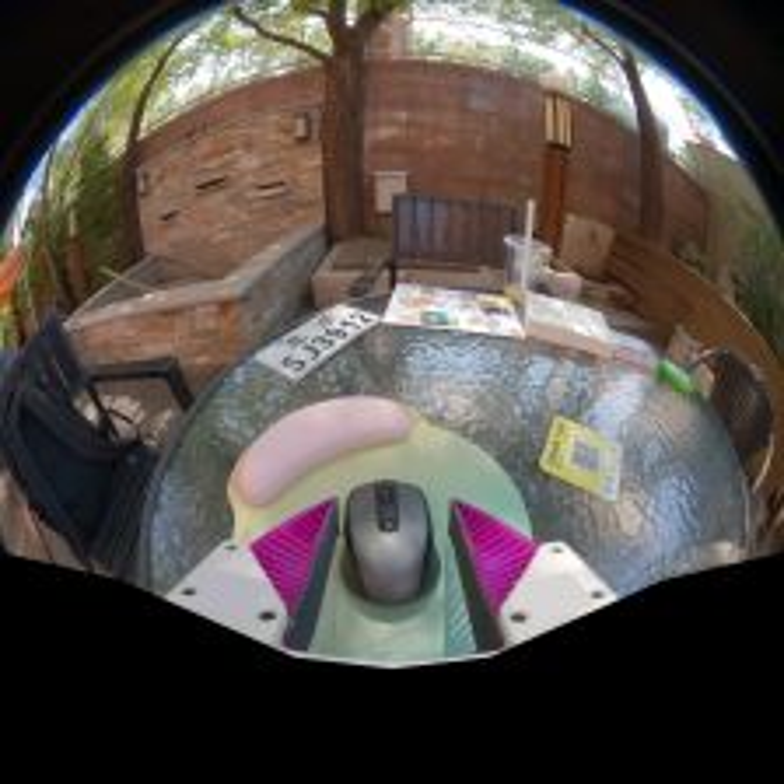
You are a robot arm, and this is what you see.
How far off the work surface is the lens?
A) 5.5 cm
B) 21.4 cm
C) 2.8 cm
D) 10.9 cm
B

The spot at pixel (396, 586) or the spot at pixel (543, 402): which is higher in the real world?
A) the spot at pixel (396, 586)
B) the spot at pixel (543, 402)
A

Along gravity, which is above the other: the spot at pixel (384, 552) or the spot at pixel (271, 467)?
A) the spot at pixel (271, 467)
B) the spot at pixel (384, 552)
B

